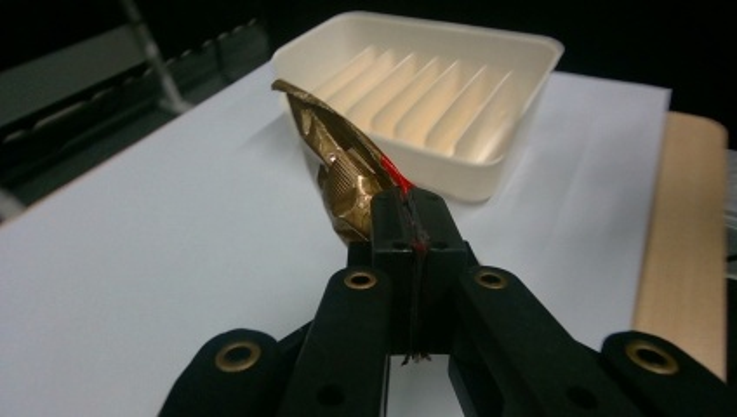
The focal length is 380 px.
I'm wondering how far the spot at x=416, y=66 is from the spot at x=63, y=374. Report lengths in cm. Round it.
39
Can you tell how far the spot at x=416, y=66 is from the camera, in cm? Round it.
39
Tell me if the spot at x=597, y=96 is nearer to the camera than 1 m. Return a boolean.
true
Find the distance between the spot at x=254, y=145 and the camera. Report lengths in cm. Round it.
41
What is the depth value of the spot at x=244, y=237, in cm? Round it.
32
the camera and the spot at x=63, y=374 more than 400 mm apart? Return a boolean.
false
